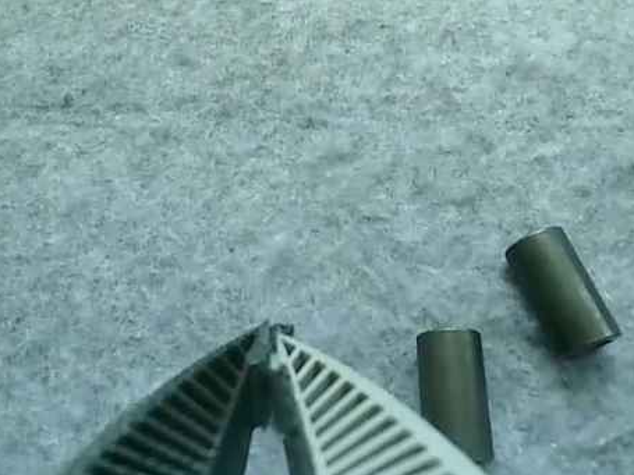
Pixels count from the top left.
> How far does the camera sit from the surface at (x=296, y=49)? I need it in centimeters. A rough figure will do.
23
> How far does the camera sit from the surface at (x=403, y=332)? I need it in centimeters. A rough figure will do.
19
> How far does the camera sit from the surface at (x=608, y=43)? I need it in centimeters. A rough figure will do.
22
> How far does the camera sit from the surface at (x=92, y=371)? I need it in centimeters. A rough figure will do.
19
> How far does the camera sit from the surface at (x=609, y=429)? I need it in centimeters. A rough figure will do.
17
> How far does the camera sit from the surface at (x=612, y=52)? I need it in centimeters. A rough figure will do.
21
